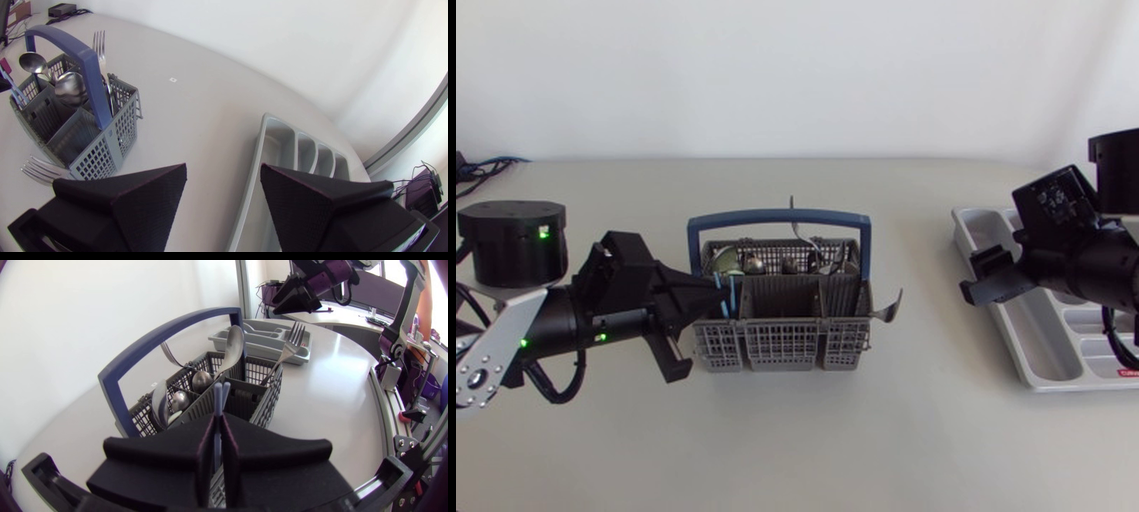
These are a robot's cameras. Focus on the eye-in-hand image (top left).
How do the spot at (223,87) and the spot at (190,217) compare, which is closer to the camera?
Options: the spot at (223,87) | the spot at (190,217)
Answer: the spot at (190,217)
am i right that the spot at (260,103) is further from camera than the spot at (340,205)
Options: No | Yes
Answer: Yes
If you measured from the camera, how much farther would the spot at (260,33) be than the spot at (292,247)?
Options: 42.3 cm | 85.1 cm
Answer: 42.3 cm
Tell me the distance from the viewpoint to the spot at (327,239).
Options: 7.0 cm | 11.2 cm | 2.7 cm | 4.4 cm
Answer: 4.4 cm
